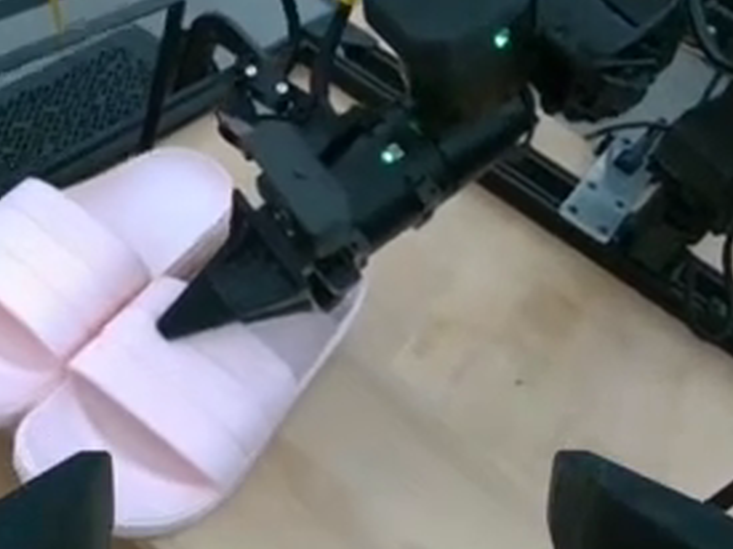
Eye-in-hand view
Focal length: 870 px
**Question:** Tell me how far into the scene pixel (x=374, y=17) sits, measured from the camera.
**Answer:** Estimated at 379 millimeters.

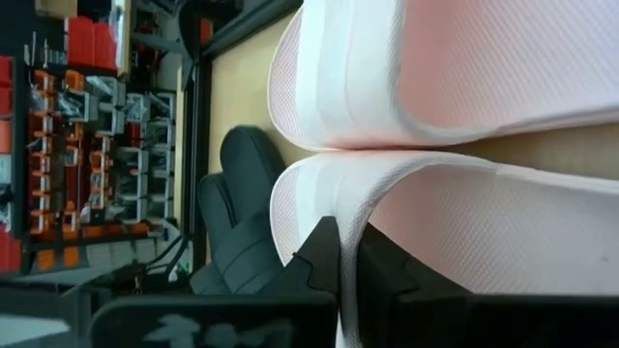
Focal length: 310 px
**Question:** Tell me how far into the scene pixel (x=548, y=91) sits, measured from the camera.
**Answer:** Estimated at 133 millimeters.

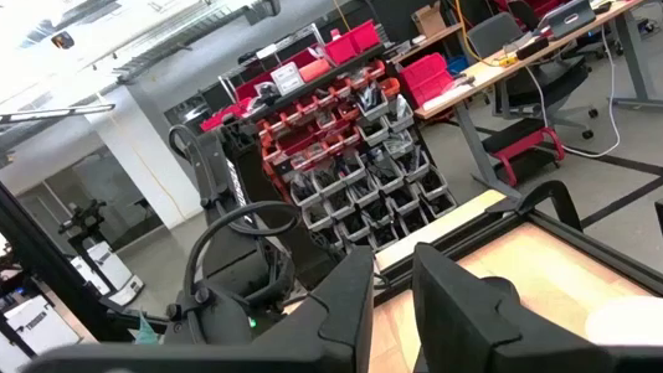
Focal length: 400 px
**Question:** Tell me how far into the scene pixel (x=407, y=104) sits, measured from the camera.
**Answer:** Estimated at 2272 millimeters.

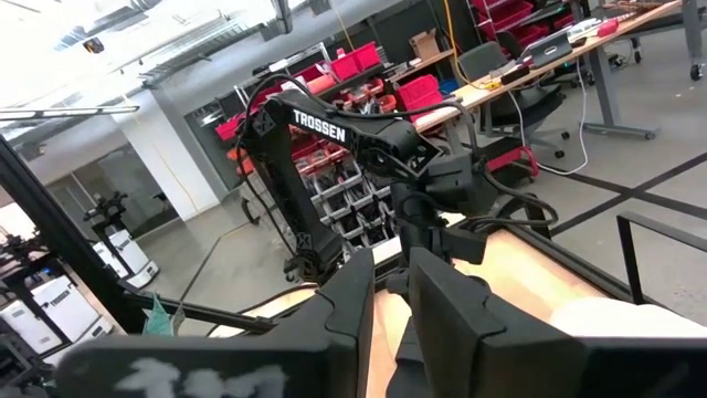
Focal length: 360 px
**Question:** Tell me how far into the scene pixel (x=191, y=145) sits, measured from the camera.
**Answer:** Estimated at 5482 millimeters.

